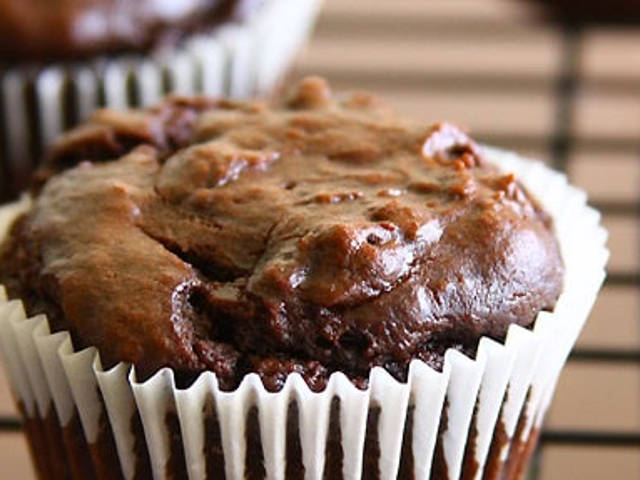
What distance separates the white paper cupcake liner located at [291, 440] from the camera? Answer in centimeters. Roughly is fine.
Answer: It's about 22 cm away.
Distance of the dark brown baked top located at [278, 240] from the lens? Answer in centimeters. Roughly is fine.
Answer: The dark brown baked top located at [278, 240] sits about 22 cm away.
If I'm looking through this camera, how far away is the chocolate cupcake located at [283, 340]? Answer in centimeters. Roughly is fine.
Answer: I'd say 22 cm.
Let me know the depth of the surface at [154, 151]. Answer in centimeters. Roughly is fine.
Answer: Roughly 25 cm.
how far is the chocolate cupcake located at [283, 340] from the white paper cupcake liner located at [291, 440] in real life
Answer in centimeters. Roughly is fine.
Answer: 1 cm
The surface at [584, 283] — depth? Answer in centimeters. Roughly is fine.
Answer: Its depth is about 23 cm.
Is the separation between the surface at [328, 136] and the camera under 11 cm? Yes or no?
Answer: no
Let me check the distance from the surface at [328, 136] to the dark brown baked top located at [278, 240]. Answer in centimeters. Roughly is fine.
Answer: Close to 2 cm.
